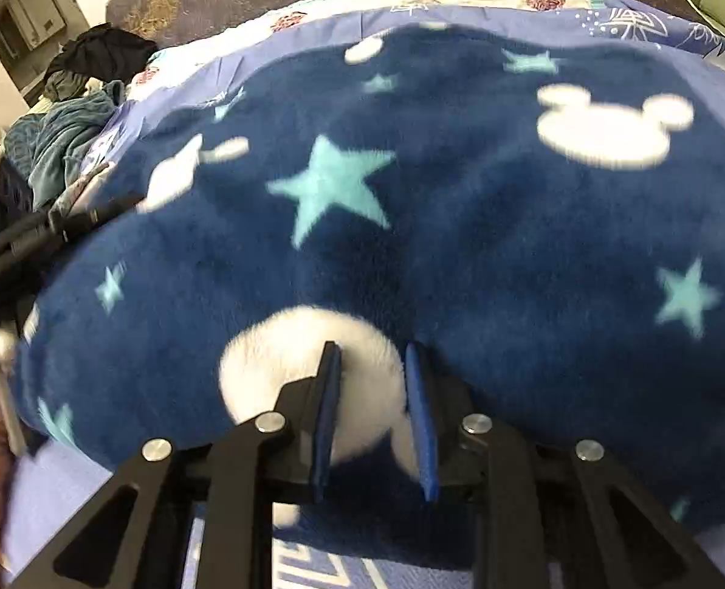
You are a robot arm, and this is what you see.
Need depth of the point at (298, 450) from the camera.
It's about 3.0 inches away.

What's the spatial distance between the point at (312, 241) and the point at (298, 450)?
Best guess: 3.3 inches.

Which is closer to the camera if you compare the point at (312, 241) and the point at (318, 105)?
The point at (312, 241) is closer.

When you look at this photo, can you tell me which of the two, the point at (482, 118) or the point at (402, 335), is positioned farther away from the camera that took it?
Probably the point at (482, 118).

Which of the point at (306, 343) and the point at (296, 524) is the camera farther from?
The point at (306, 343) lies farther out.

What is the Euclidean distance between the point at (306, 343) and the point at (296, 524)?
Around 2.3 inches, point to point.

distance from the point at (318, 105) to the point at (482, 118)?
Around 3.7 inches.

